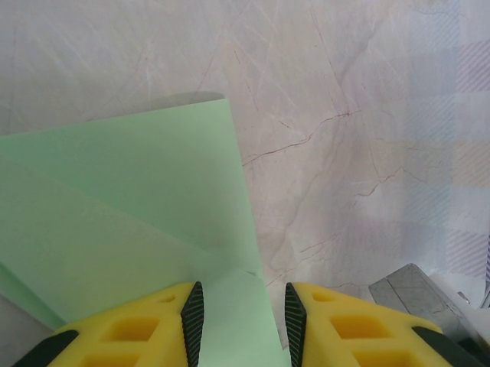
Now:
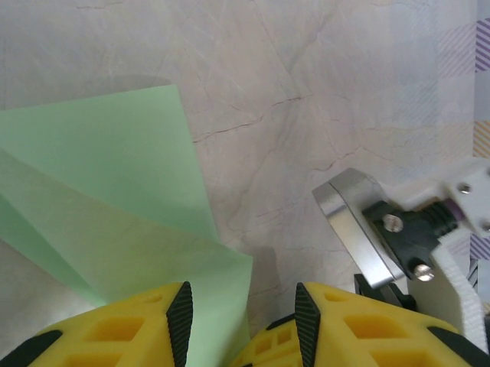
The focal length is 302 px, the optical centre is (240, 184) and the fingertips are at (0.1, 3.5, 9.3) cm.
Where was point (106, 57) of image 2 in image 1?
[144, 58]
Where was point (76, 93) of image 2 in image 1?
[106, 104]
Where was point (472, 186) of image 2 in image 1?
out of view
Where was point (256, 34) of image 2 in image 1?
[310, 38]
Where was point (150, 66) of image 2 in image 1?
[195, 71]
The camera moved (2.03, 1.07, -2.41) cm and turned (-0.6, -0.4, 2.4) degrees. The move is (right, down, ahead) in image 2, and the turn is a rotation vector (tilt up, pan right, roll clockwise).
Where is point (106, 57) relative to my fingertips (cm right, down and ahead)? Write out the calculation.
Same point in image 1: (144, 58)
Lens distortion: small
Without the rotation = (144, 58) rotated by (0.6, 0.4, -2.4) degrees = (141, 59)
Disparity in x = 141 - 106 = 35 px
Pixels from centre = 141 - 240 = -99 px
Depth = (focal length * move right - pixels from centre * move ahead) / disparity = (302 * 2.03 - (-99) * (-2.41)) / 35 = (613.06 - 238.59) / 35 = 374.47 / 35 = 10.7 cm
Right of the camera = (x - centre x) * depth / focal length = (106 - 240) * 10.7 / 302 = -4.7 cm
Down from the camera = (y - centre y) * depth / focal length = (57 - 184) * 10.7 / 302 = -4.5 cm
Offset = (right, down, depth) - fingertips = (-4.7, -4.5, 10.7) - (0.1, 3.5, 9.3) = (-4.8, -8.0, 1.4) cm
Between the fingers? no
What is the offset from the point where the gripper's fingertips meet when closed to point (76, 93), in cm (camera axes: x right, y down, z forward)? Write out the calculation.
Same point in image 1: (106, 104)
Lens distortion: small
Without the rotation = (106, 104) rotated by (0.6, 0.4, -2.4) degrees = (105, 107)
Disparity in x = 105 - 76 = 29 px
Pixels from centre = 105 - 240 = -135 px
Depth = (focal length * move right - pixels from centre * move ahead) / disparity = (302 * 2.03 - (-135) * (-2.41)) / 29 = (613.06 - 325.35) / 29 = 287.71 / 29 = 9.9 cm
Right of the camera = (x - centre x) * depth / focal length = (76 - 240) * 9.9 / 302 = -5.4 cm
Down from the camera = (y - centre y) * depth / focal length = (93 - 184) * 9.9 / 302 = -3.0 cm
Offset = (right, down, depth) - fingertips = (-5.4, -3.0, 9.9) - (0.1, 3.5, 9.3) = (-5.5, -6.5, 0.6) cm
Between the fingers? no
